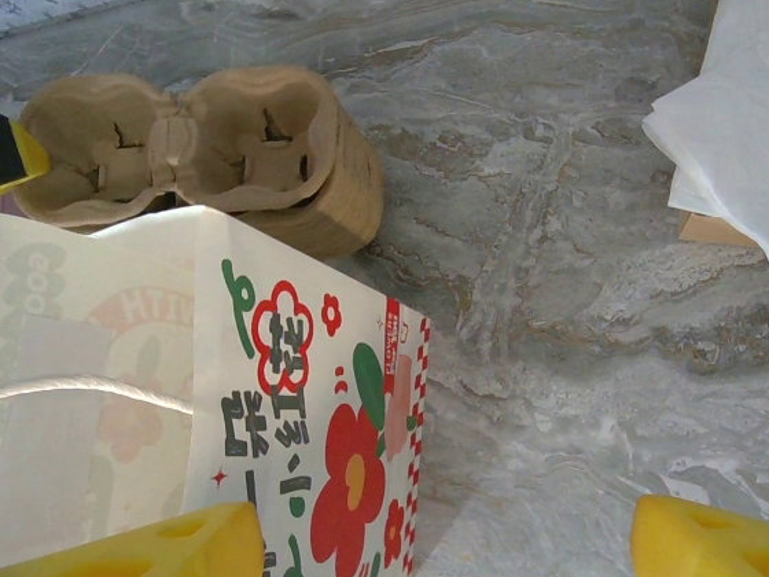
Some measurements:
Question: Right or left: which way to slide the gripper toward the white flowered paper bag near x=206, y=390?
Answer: Left.

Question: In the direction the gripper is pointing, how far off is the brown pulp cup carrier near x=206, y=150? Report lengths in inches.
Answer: About 12.1 inches.

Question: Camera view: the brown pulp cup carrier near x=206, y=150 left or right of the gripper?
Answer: Left.

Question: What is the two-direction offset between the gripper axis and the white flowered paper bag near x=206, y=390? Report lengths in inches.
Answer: 3.3 inches to the left, 1.2 inches down.

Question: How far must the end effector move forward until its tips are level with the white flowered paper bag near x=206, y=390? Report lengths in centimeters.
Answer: About 9.1 centimeters.

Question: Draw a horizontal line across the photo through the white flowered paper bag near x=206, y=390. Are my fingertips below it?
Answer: Yes.

